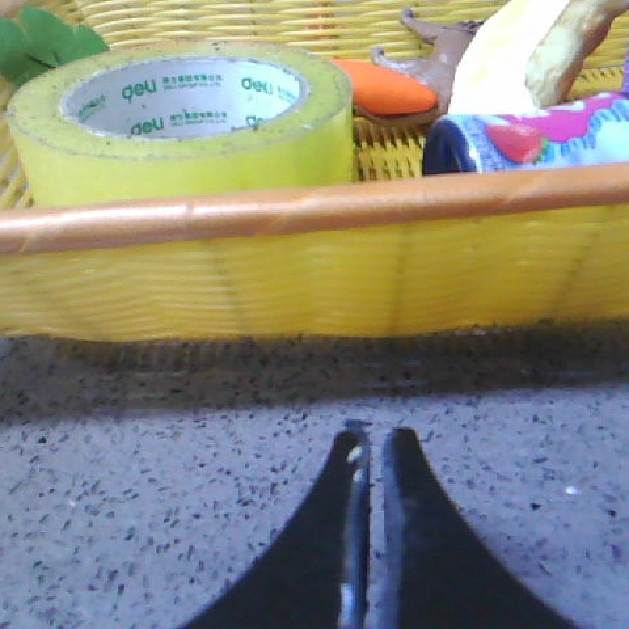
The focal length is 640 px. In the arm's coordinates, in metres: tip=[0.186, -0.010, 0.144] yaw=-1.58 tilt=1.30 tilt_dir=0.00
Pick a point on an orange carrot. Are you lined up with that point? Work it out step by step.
Orange carrot: pixel (388, 88)
Going straight down, the gripper lands at: (379, 587)
Offset right in the picture ≈ 0.013 m
Offset up in the picture ≈ 0.224 m
Picture right, in the arm's axes = (cos(yaw), sin(yaw)) = (cos(-1.58), sin(-1.58)) = (-0.009, -1.000)
Picture up, in the arm's axes = (-sin(yaw), cos(yaw)) = (1.000, -0.009)
Move = offset right * picture right + offset up * picture up = 0.013 * (-0.009, -1.000) + 0.224 * (1.000, -0.009) = (0.224, -0.015) m
Target = tip + move = (0.186, -0.010) + (0.224, -0.015) = (0.410, -0.025) m
Distance to move = sqrt(0.224^2 + (-0.015)^2) = 0.225 m
Lined up (within 0.02 m)? 0.225 >= 0.02, so no
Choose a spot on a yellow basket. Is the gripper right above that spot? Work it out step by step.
Yellow basket: pixel (338, 269)
Going straight down, the gripper lands at: (379, 587)
Offset right in the picture ≈ -0.006 m
Offset up in the picture ≈ 0.049 m
Picture right, in the arm's axes = (cos(yaw), sin(yaw)) = (cos(-1.58), sin(-1.58)) = (-0.009, -1.000)
Picture up, in the arm's axes = (-sin(yaw), cos(yaw)) = (1.000, -0.009)
Move = offset right * picture right + offset up * picture up = -0.006 * (-0.009, -1.000) + 0.049 * (1.000, -0.009) = (0.049, 0.006) m
Target = tip + move = (0.186, -0.010) + (0.049, 0.006) = (0.235, -0.004) m
Distance to move = sqrt(0.049^2 + 0.006^2) = 0.049 m
Lined up (within 0.02 m)? 0.049 >= 0.02, so no
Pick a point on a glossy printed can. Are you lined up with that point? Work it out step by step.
Glossy printed can: pixel (560, 127)
Going straight down, the gripper lands at: (379, 587)
Offset right in the picture ≈ 0.062 m
Offset up in the picture ≈ 0.116 m
Picture right, in the arm's axes = (cos(yaw), sin(yaw)) = (cos(-1.58), sin(-1.58)) = (-0.009, -1.000)
Picture up, in the arm's axes = (-sin(yaw), cos(yaw)) = (1.000, -0.009)
Move = offset right * picture right + offset up * picture up = 0.062 * (-0.009, -1.000) + 0.116 * (1.000, -0.009) = (0.115, -0.063) m
Target = tip + move = (0.186, -0.010) + (0.115, -0.063) = (0.301, -0.073) m
Distance to move = sqrt(0.115^2 + (-0.063)^2) = 0.131 m
Lined up (within 0.02 m)? 0.131 >= 0.02, so no
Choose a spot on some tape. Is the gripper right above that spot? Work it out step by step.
Tape: pixel (181, 121)
Going straight down, the gripper lands at: (379, 587)
Offset right in the picture ≈ -0.073 m
Offset up in the picture ≈ 0.179 m
Picture right, in the arm's axes = (cos(yaw), sin(yaw)) = (cos(-1.58), sin(-1.58)) = (-0.009, -1.000)
Picture up, in the arm's axes = (-sin(yaw), cos(yaw)) = (1.000, -0.009)
Move = offset right * picture right + offset up * picture up = -0.073 * (-0.009, -1.000) + 0.179 * (1.000, -0.009) = (0.180, 0.071) m
Target = tip + move = (0.186, -0.010) + (0.180, 0.071) = (0.366, 0.061) m
Distance to move = sqrt(0.180^2 + 0.071^2) = 0.193 m
Lined up (within 0.02 m)? 0.193 >= 0.02, so no
